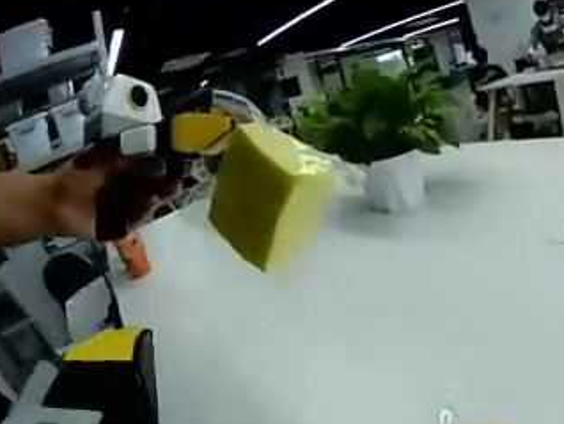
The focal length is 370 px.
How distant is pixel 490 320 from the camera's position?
0.379 m

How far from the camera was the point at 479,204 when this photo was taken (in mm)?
681

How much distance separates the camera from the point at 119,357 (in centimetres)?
9.3

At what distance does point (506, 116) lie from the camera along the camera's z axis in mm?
3307

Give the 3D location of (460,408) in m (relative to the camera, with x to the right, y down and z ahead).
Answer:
(0.152, 0.191, 0.287)

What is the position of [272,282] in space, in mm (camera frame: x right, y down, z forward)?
(-22, 135, 707)

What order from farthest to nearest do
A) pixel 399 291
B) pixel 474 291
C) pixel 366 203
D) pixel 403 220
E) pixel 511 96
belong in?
1. pixel 511 96
2. pixel 366 203
3. pixel 403 220
4. pixel 399 291
5. pixel 474 291

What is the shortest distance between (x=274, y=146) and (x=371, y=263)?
449 millimetres

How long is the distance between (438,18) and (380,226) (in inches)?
209.55

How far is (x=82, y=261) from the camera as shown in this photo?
4.690ft

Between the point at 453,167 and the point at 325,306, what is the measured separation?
0.646 m

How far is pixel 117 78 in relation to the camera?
0.335 metres

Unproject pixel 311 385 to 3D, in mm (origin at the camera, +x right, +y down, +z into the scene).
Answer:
(24, 203, 405)

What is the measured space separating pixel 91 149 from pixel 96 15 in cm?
216.8

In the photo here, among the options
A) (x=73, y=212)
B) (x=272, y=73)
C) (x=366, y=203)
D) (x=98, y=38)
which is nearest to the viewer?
(x=73, y=212)

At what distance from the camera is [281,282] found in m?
0.698

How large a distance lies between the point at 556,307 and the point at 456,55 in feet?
18.139

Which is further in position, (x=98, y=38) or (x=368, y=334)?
(x=98, y=38)

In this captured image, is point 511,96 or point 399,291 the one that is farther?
point 511,96

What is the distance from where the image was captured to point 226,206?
0.276 m

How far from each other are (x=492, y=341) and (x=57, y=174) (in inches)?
18.82

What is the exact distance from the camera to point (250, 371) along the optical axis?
0.470 meters

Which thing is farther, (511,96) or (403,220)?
(511,96)
